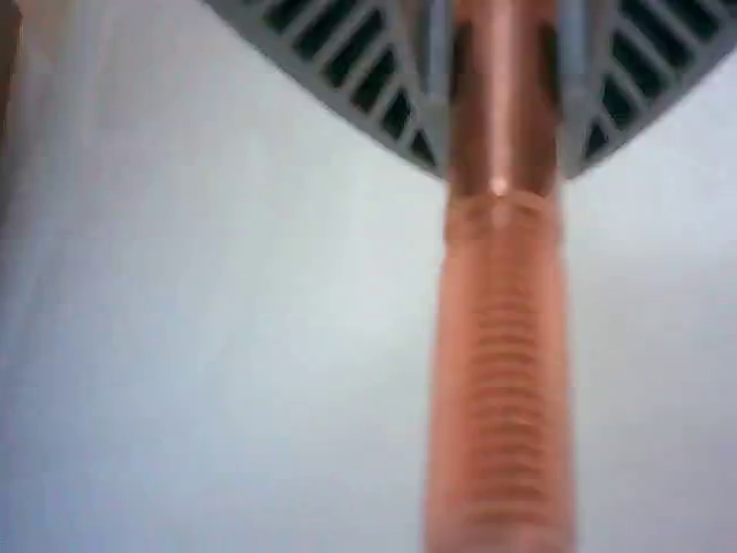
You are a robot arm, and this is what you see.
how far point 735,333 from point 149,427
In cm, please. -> 22.6 centimeters.
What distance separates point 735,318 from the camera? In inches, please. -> 8.3 inches.
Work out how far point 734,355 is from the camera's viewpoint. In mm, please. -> 220 millimeters.
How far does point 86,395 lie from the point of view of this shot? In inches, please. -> 5.7 inches.
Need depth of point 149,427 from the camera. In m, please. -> 0.155 meters.
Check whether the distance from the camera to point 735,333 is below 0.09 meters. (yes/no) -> No.
